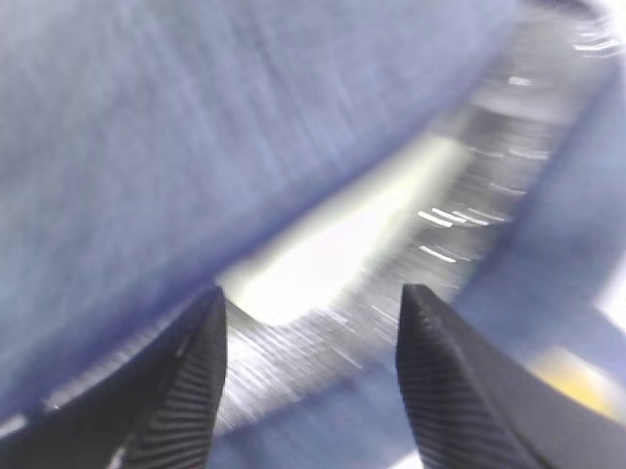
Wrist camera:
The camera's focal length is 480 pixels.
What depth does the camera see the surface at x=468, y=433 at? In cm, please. Seen from the camera, the surface at x=468, y=433 lies at a depth of 7.5 centimetres.
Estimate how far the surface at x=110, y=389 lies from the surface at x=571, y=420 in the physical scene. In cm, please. The distance of the surface at x=571, y=420 from the surface at x=110, y=389 is about 6.8 centimetres.
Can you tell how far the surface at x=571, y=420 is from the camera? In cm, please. The estimated depth of the surface at x=571, y=420 from the camera is 6.6 centimetres.
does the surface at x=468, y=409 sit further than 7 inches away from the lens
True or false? False.
